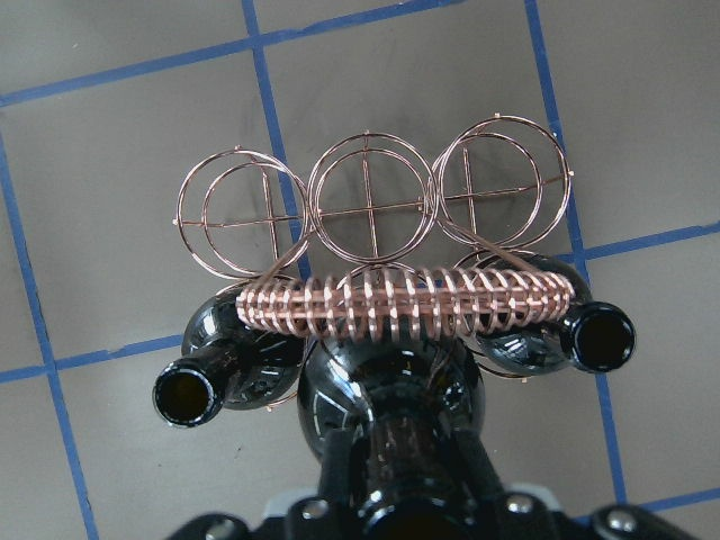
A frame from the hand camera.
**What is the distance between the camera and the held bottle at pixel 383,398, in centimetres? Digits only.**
16.6

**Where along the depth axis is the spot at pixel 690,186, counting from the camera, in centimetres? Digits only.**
45.3

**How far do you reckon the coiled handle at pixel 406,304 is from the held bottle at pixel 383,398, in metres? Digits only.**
0.046

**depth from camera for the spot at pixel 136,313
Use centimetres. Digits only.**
46.6

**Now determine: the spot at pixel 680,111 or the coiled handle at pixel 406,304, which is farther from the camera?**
spot at pixel 680,111

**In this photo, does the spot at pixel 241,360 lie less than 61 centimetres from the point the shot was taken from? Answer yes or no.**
yes

